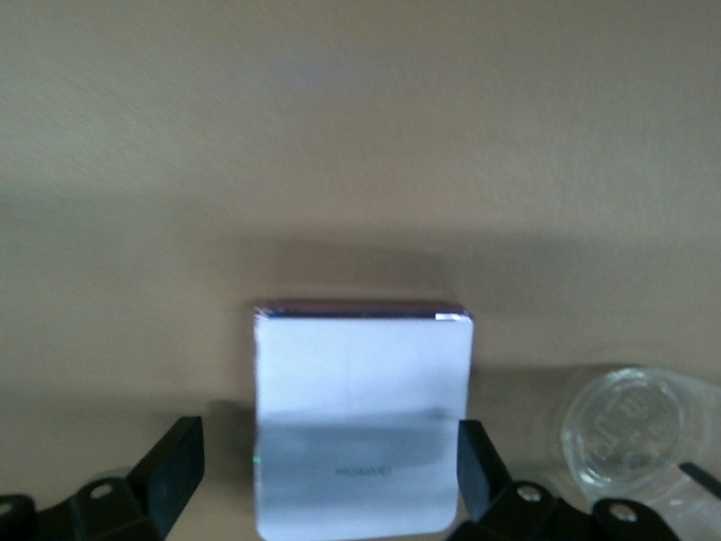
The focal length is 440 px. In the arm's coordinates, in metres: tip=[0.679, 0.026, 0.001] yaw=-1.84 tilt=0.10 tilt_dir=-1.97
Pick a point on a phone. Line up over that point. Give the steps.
Phone: at (361, 418)
Spot straight below the gripper: (334, 431)
Error right in the picture ≈ 0.009 m
Error up in the picture ≈ 0.009 m
Picture right, in the arm's axes = (cos(yaw), sin(yaw)) = (cos(-1.84), sin(-1.84)) = (-0.266, -0.964)
Picture up, in the arm's axes = (-sin(yaw), cos(yaw)) = (0.964, -0.266)
Move = error right · picture right + error up · picture up = 0.009 · (-0.266, -0.964) + 0.009 · (0.964, -0.266) = (0.006, -0.011) m
Goal = tip + move = (0.679, 0.026) + (0.006, -0.011) = (0.685, 0.015) m
Length of the move = √(0.006² + (-0.011)²) = 0.013 m
Lined up already (within 0.02 m)? 0.013 < 0.02, so yes
